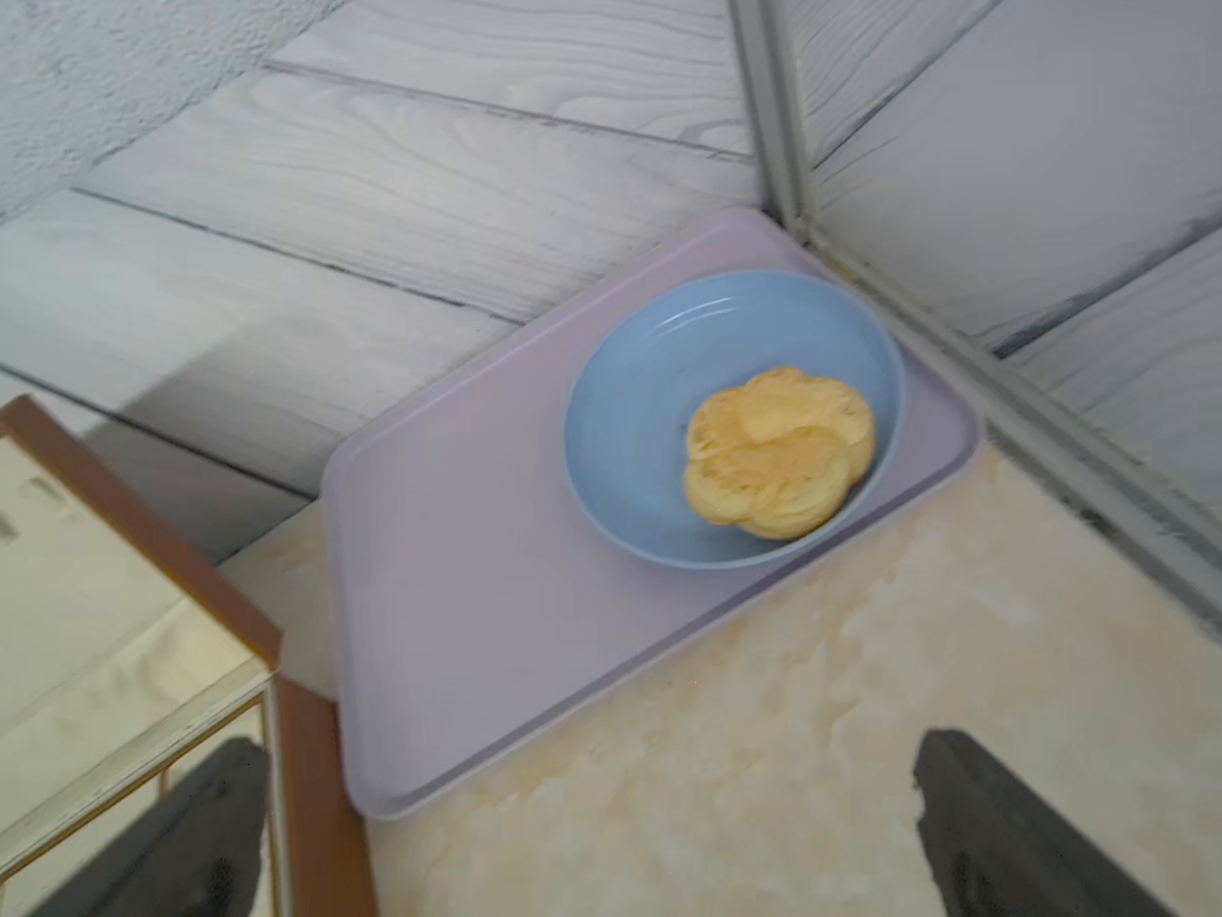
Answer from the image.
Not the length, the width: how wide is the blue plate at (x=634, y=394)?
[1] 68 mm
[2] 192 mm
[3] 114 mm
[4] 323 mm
2
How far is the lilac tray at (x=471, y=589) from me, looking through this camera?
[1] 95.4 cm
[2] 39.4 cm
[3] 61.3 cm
2
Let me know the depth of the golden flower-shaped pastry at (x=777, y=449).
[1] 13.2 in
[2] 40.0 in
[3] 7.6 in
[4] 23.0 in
1
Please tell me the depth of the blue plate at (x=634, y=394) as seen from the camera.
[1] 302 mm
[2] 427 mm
2
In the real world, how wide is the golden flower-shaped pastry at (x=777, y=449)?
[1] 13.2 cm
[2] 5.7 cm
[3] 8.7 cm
3
